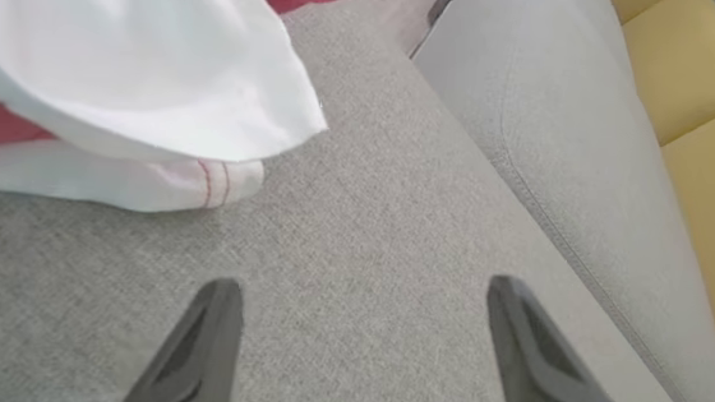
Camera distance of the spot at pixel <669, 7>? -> 2426 mm
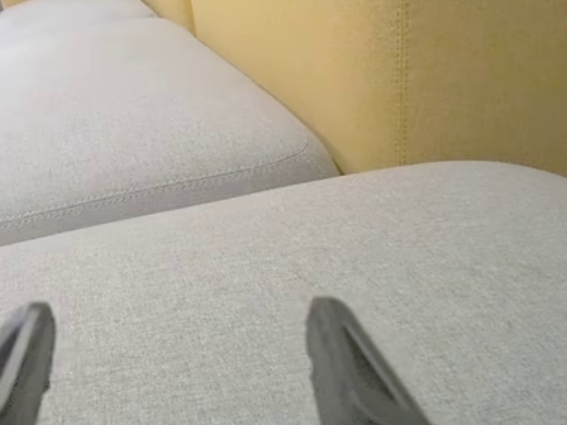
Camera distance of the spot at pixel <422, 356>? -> 280 mm
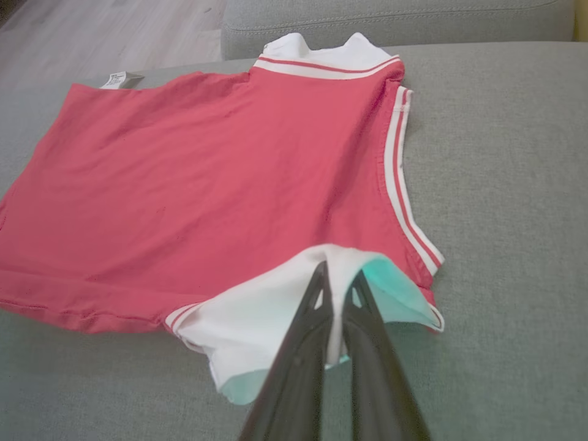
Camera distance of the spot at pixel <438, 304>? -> 188 mm
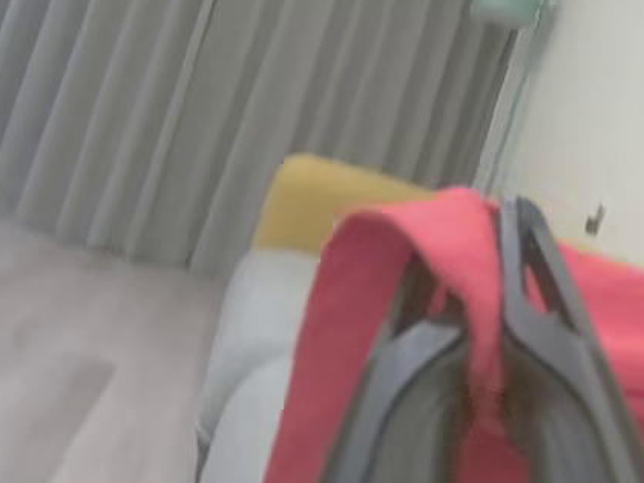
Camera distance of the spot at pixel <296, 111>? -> 3488 mm
